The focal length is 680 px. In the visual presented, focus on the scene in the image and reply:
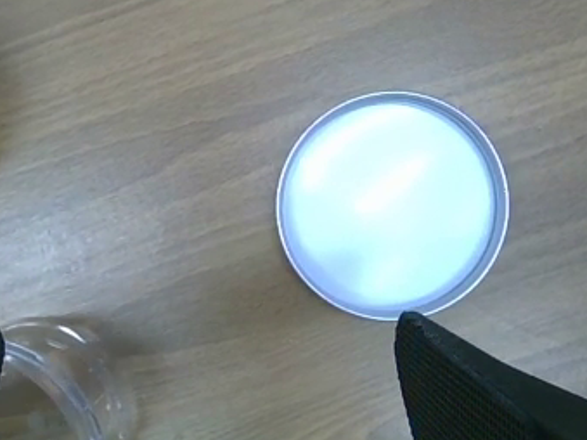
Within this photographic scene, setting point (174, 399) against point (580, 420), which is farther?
point (174, 399)

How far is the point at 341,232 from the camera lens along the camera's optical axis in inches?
10.57

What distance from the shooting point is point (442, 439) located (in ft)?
0.40

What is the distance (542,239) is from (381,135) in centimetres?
7.4

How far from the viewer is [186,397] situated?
0.886ft

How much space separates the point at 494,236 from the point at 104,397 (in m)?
0.17

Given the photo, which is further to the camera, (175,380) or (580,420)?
(175,380)

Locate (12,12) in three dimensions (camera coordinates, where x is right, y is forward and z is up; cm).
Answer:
(-11.6, 27.2, 8.6)

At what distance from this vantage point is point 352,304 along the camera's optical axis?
0.27 metres

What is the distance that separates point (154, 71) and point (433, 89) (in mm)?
110

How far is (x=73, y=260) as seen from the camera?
0.27 m

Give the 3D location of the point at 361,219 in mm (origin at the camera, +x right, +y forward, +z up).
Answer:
(26, 269, 0)

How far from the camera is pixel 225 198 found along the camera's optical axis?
10.69 inches

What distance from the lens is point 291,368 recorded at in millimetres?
271

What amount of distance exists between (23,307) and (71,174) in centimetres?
5.9

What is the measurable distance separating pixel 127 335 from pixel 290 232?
7.8 centimetres

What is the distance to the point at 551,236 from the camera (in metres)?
0.27

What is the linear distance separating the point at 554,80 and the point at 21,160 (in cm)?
21.3

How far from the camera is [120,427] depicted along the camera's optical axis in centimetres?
27.0

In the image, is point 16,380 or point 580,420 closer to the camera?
point 580,420

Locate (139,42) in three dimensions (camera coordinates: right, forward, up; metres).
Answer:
(-0.063, 0.272, 0.072)
